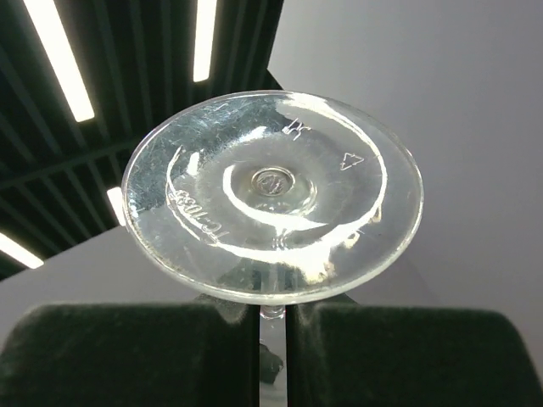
[request] Please report the distance between the lens and point 36,158. Report lengths in centimetres. Digits only.
[reply] 200
[request] Please report the distance between the lens and point 87,92. Report lengths in centimetres. Digits only.
[reply] 176
[request] Please report the distance between the lens and point 259,32. Report lengths in centimetres. Digits only.
[reply] 213
[request] Please report the distance between the lens and point 477,220. Report lengths in centimetres. Digits only.
[reply] 68
[request] Please report the distance between the lens and point 383,286. Report lengths in centimetres. Digits only.
[reply] 87
[request] Please report the distance between the lens and point 176,63. Report lengths in centimetres. Digits only.
[reply] 195
[request] Tell me if point 75,182 is beyond 500 centimetres from the camera. Reply YES or NO.
[reply] NO
